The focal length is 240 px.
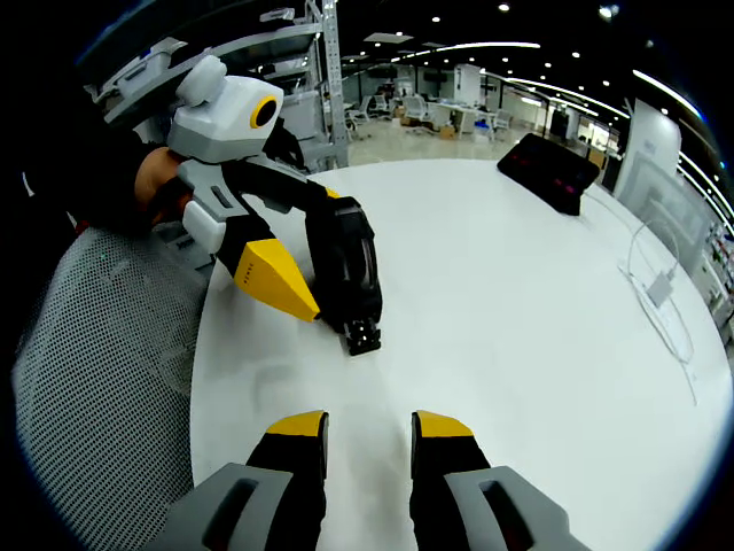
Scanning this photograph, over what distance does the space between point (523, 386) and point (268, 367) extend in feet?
0.63

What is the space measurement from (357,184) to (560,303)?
380 millimetres

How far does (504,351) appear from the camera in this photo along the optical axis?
16.3cm

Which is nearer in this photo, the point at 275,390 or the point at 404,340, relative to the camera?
the point at 275,390

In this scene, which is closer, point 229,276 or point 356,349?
point 356,349

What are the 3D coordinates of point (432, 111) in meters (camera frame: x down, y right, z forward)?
(-3.066, 1.087, 3.231)

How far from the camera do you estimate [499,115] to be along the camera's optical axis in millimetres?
3217

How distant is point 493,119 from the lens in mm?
3195

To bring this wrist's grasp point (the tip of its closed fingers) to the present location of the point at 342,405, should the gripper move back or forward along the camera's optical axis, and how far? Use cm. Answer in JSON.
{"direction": "forward", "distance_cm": 2.2}

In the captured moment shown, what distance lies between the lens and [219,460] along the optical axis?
11.5cm

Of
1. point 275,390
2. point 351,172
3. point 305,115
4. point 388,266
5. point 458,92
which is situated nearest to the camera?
point 275,390

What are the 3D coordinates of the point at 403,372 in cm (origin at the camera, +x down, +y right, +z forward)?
(5.7, 2.4, 16.4)

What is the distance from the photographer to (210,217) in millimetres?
102

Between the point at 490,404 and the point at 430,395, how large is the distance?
0.04 metres

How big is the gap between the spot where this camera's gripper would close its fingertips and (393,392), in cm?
3.1

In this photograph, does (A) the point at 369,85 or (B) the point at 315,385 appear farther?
(A) the point at 369,85

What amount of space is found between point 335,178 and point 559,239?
0.42 m

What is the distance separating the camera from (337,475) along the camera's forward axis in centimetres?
11.6

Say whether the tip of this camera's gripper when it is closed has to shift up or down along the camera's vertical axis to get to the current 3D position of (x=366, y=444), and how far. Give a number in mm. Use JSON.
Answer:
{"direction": "down", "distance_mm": 33}

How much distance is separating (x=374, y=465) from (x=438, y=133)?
4414mm

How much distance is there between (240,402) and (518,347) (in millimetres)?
219

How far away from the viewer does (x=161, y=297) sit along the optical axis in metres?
0.19

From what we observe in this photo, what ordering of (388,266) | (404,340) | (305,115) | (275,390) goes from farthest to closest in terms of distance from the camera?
(305,115)
(388,266)
(404,340)
(275,390)

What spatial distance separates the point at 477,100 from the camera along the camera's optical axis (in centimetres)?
320.2

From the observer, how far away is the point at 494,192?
1.147ft

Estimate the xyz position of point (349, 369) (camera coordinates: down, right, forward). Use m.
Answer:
(0.056, -0.014, 0.168)

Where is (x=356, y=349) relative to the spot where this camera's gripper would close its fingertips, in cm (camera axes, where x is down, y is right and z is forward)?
(-1.9, -1.4, 4.9)
